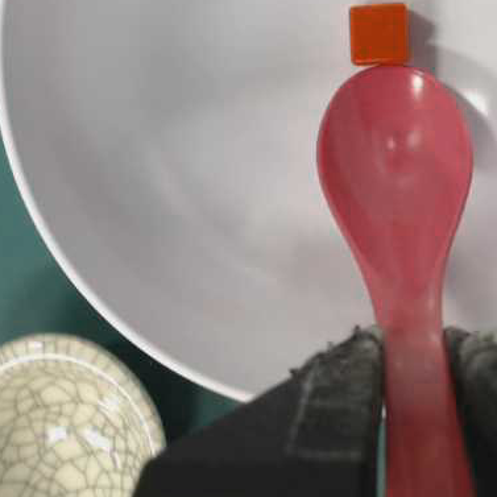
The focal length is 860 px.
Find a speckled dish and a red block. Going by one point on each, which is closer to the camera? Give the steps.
Speckled dish: pixel (41, 444), depth ≈ 26.5 cm
Red block: pixel (377, 33), depth ≈ 21.5 cm
Comparison: 21.5 < 26.5
Answer: red block
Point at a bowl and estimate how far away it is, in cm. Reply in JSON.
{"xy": [168, 181], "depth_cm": 22.2}
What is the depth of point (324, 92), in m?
0.235
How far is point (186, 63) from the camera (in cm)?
22.4
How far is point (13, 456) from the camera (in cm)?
26.1
